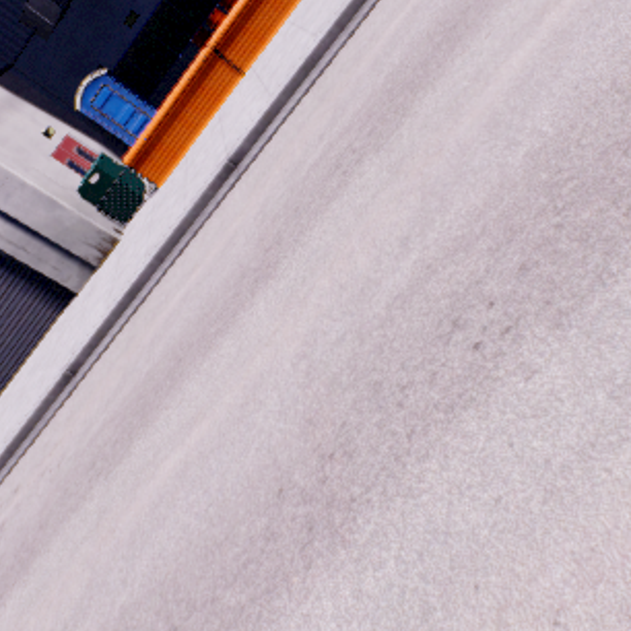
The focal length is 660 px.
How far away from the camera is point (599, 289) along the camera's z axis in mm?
3389

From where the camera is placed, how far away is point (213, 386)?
22.6 ft

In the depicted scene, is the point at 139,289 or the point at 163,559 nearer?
the point at 163,559

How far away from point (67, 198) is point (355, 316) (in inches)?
485

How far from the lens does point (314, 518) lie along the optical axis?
4.32m

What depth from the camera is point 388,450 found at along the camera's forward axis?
13.4 feet

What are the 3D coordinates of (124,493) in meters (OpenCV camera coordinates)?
(-2.06, 1.91, 7.29)

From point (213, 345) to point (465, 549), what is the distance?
479 centimetres

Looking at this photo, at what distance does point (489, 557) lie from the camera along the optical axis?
3.10 m

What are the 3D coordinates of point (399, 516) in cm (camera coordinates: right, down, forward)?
(46, 110, 371)

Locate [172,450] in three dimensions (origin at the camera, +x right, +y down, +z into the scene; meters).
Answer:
(-1.47, 1.36, 6.86)

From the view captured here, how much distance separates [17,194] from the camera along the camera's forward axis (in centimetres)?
1498

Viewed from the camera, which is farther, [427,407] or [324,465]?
[324,465]

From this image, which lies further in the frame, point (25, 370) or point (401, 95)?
point (25, 370)

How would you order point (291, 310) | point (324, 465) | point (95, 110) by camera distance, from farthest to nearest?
point (95, 110)
point (291, 310)
point (324, 465)

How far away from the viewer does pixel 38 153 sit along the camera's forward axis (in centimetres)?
1711

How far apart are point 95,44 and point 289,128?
14284 mm

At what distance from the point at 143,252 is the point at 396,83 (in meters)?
6.95

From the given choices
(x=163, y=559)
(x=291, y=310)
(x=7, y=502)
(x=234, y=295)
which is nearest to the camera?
(x=163, y=559)

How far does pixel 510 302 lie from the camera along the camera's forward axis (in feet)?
12.8

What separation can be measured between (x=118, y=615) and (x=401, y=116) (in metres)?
5.38

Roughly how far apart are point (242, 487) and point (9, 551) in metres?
6.24

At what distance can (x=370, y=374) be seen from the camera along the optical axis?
4.68 m
